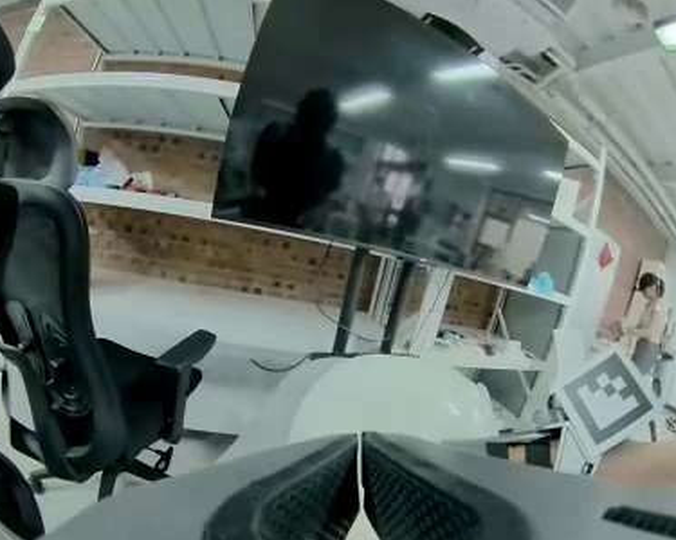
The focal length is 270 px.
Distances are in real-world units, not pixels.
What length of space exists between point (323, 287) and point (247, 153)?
1105mm

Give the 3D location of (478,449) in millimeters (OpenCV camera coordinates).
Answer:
(115, 146, 176)

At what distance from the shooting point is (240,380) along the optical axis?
128.0cm

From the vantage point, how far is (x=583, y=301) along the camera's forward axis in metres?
1.346

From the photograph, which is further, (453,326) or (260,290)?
(453,326)

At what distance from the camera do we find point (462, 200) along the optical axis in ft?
2.670

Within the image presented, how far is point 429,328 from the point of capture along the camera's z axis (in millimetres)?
1075

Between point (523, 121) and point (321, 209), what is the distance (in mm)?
826

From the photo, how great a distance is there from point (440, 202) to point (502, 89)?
1.618ft

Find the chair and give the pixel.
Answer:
(74, 314)

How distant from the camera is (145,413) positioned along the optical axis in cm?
61.0

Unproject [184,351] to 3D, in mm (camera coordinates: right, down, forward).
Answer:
(-421, 214, 672)

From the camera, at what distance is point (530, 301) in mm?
1571

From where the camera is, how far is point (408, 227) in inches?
30.62

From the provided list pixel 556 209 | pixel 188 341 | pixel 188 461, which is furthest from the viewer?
pixel 556 209

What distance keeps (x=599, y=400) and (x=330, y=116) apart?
28.62 inches

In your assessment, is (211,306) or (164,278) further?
(164,278)

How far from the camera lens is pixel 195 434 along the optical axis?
3.528ft
